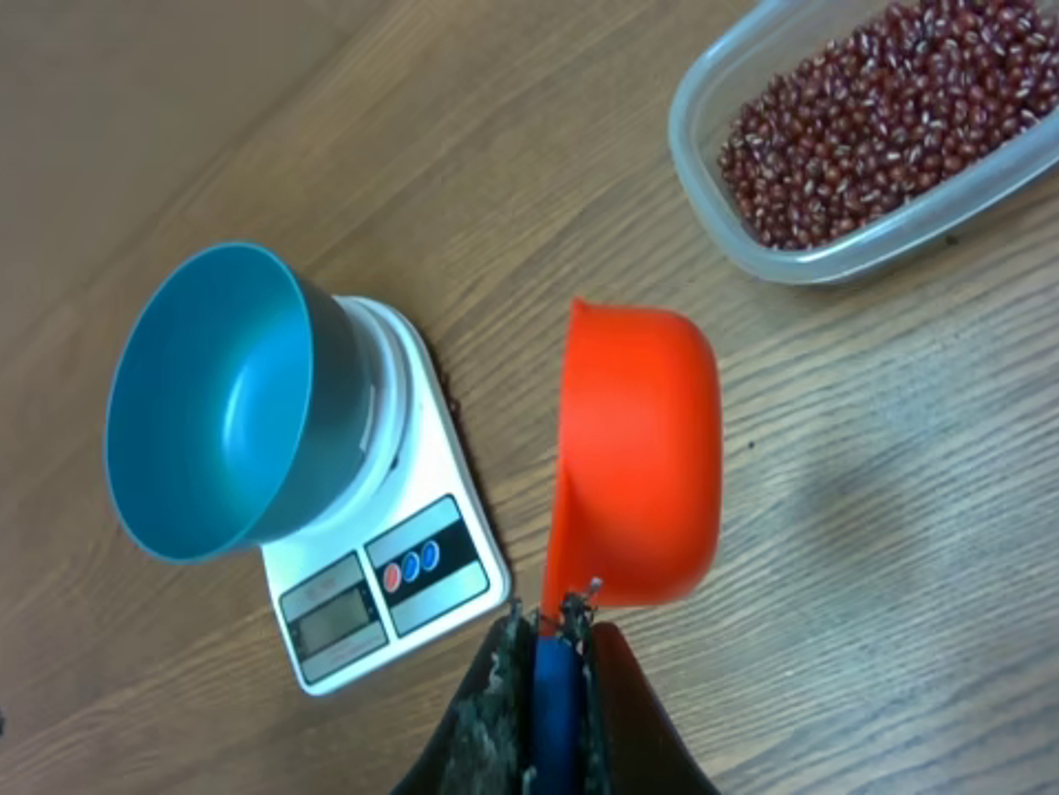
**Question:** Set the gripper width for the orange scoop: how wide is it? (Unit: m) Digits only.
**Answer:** 0.028

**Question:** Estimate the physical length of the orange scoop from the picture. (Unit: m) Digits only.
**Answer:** 0.055

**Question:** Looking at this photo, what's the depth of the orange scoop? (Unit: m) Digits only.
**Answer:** 0.121

